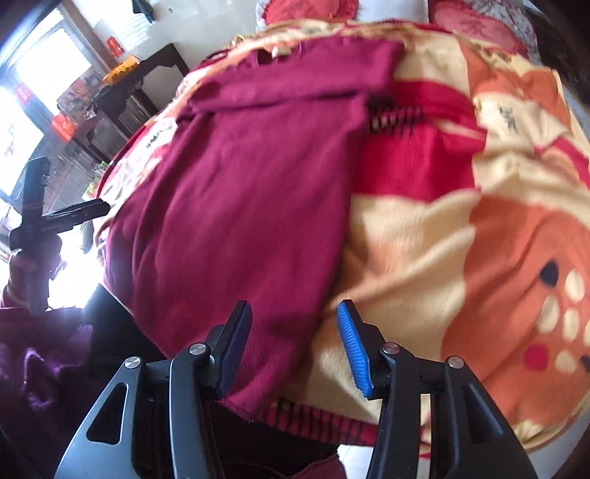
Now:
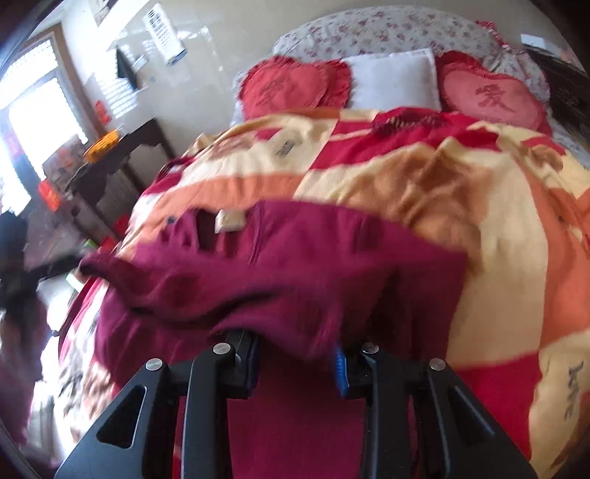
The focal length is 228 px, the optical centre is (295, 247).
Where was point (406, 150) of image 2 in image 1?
[382, 25]
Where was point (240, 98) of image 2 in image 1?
[262, 17]
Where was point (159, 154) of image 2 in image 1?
[176, 73]
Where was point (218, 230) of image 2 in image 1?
[274, 56]
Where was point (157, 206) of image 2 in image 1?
[211, 69]
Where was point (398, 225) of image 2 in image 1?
[372, 38]
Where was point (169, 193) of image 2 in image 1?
[221, 61]
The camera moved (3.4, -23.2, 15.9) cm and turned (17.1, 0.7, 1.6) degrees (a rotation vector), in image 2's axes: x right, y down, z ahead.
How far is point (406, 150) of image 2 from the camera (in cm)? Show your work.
In image 1: (382, 25)
Lens distortion: too large to triangulate
Estimated depth ~ 20.2 cm
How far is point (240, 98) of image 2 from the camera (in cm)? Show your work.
In image 1: (262, 17)
Lens distortion: too large to triangulate
Estimated depth ~ 74.5 cm
